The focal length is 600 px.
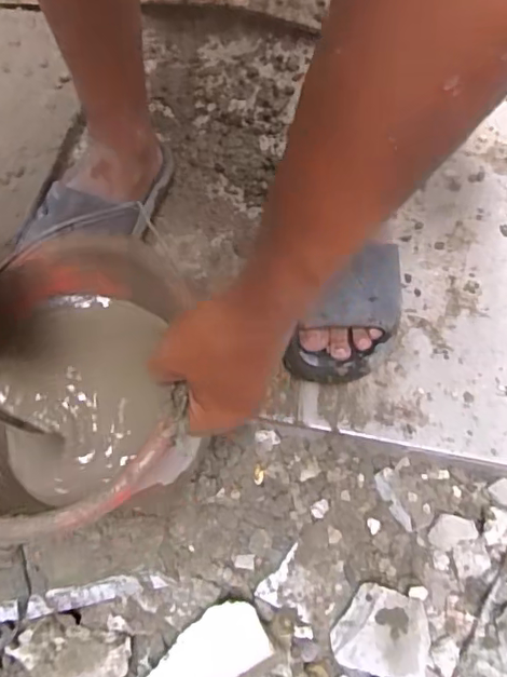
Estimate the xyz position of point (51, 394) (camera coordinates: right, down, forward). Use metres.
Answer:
(-0.171, 0.047, 0.519)

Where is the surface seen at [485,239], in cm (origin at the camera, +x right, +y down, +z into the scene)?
(28.3, -12.1, 71.9)

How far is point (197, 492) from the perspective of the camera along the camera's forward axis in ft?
2.094

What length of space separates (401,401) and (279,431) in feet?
0.444

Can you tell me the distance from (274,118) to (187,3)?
0.824 ft

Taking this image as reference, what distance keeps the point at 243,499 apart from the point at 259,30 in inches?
25.96

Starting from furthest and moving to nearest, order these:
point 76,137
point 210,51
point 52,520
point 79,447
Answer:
point 210,51
point 76,137
point 79,447
point 52,520

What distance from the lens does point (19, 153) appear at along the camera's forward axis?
2.409 feet

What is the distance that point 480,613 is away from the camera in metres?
0.599

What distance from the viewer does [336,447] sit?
0.660m

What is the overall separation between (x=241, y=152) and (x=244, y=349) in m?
0.483

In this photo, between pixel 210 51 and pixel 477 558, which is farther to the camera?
pixel 210 51

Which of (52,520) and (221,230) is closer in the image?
(52,520)

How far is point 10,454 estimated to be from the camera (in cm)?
54.4

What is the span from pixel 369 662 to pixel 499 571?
16.0 cm

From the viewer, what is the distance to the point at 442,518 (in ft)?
2.024

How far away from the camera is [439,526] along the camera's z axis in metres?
0.615

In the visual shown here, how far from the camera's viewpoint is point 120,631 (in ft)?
2.025

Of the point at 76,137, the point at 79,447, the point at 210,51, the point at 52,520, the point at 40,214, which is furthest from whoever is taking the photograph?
the point at 210,51

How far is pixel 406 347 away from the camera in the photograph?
662 millimetres

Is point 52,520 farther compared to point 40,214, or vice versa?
point 40,214

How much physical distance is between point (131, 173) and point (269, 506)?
387 mm

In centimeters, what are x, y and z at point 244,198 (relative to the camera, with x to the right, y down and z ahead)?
(-1.1, -17.4, 74.1)
